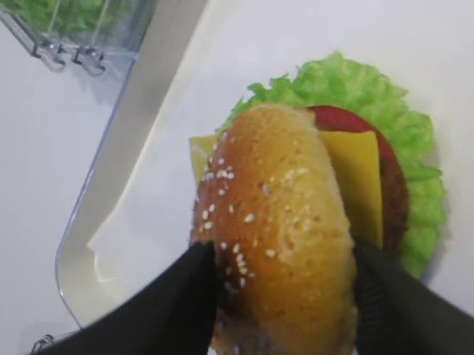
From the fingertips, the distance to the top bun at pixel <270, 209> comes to 1.1 inches.
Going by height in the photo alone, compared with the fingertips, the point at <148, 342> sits lower.
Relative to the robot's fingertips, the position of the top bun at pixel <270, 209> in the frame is higher.
